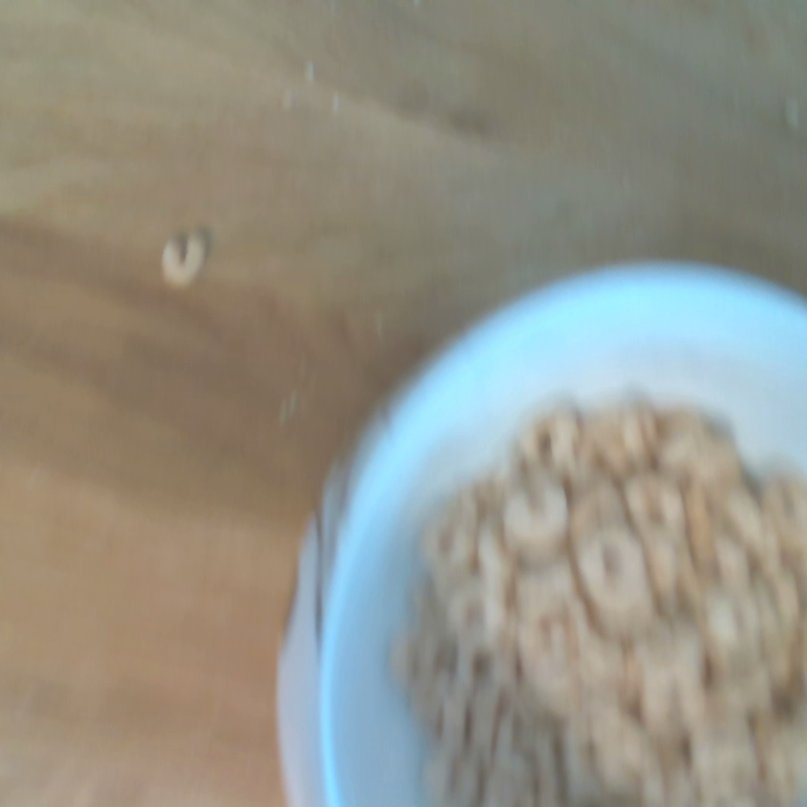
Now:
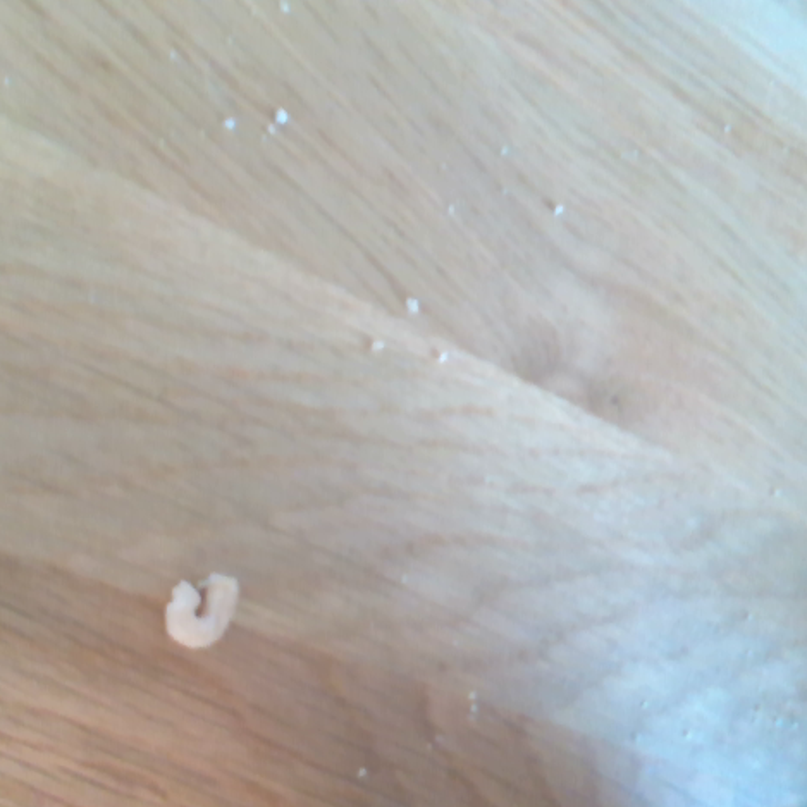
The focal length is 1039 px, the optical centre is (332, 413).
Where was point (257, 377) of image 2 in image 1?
[205, 130]
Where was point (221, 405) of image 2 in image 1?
[183, 148]
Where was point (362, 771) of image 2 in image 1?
[301, 365]
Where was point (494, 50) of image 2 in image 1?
out of view
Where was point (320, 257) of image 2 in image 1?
[240, 52]
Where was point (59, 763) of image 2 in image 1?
[111, 349]
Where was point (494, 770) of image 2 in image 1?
[401, 366]
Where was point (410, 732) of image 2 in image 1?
[336, 341]
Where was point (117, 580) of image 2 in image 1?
[132, 251]
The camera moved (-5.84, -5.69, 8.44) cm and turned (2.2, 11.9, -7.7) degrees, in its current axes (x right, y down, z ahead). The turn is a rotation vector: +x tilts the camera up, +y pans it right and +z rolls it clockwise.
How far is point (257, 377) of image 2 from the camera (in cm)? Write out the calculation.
In image 1: (205, 130)
Lens distortion: small
Without the rotation = (205, 130) rotated by (-2.2, -11.9, 7.7) degrees = (19, 131)
Shift in y = 131 - 377 = -246 px
Pixels from centre = 131 - 413 = -282 px
Depth = (focal length * move down - pixels from centre * move ahead) / shift = (1039 * (-5.69) - (-282) * 8.44) / (-246) = (-5911.91 - (-2380.08)) / (-246) = -3531.83 / (-246) = 14.4 cm
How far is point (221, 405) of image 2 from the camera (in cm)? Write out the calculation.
In image 1: (183, 148)
Lens distortion: small
Without the rotation = (183, 148) rotated by (-2.2, -11.9, 7.7) degrees = (-7, 145)
Shift in y = 145 - 405 = -260 px
Pixels from centre = 145 - 413 = -268 px
Depth = (focal length * move down - pixels from centre * move ahead) / shift = (1039 * (-5.69) - (-268) * 8.44) / (-260) = (-5911.91 - (-2261.92)) / (-260) = -3649.99 / (-260) = 14.0 cm
